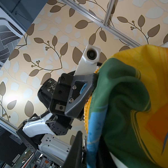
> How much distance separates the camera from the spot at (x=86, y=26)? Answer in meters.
The camera is 0.792 m from the spot at (x=86, y=26).
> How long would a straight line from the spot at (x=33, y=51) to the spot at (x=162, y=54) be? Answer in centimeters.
They're about 86.7 cm apart.
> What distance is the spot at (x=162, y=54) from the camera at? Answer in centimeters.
About 10.5 cm from the camera.
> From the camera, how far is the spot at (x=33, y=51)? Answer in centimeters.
Approximately 77.8 cm.
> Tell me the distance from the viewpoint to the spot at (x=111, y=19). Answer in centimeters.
Its depth is about 69.8 cm.
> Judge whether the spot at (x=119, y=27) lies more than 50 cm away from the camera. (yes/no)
yes
